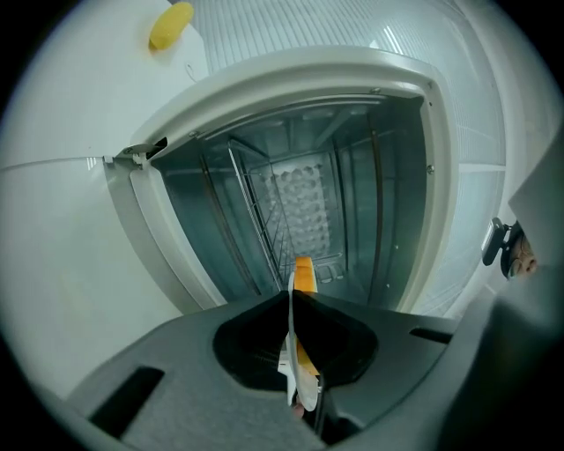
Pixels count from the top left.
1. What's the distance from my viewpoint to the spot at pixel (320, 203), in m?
It's about 0.322 m away.
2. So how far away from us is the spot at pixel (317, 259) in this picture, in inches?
Approximately 15.0 in.
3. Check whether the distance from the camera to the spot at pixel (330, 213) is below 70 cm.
Yes
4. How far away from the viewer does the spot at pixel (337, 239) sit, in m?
Roughly 0.357 m.
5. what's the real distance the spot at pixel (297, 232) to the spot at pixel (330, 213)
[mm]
Close to 101 mm.
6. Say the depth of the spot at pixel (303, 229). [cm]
Somewhere near 35.4 cm.
